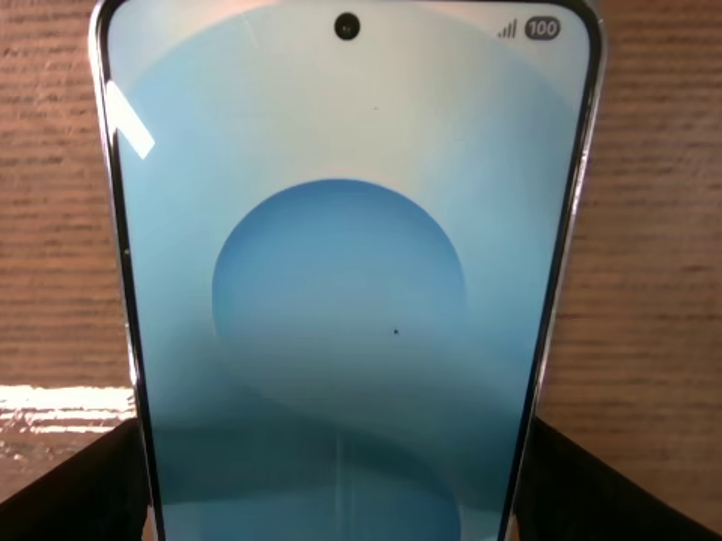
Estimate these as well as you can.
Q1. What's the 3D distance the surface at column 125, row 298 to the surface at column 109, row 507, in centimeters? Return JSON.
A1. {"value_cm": 3.3}

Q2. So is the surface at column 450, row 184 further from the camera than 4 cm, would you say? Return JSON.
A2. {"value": true}

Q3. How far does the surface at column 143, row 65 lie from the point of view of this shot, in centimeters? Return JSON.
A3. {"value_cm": 6.8}

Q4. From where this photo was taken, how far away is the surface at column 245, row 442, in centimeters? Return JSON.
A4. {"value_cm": 8.9}

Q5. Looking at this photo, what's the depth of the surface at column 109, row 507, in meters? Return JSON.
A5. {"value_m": 0.073}

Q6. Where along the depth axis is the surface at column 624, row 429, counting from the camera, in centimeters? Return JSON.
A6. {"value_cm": 10.2}

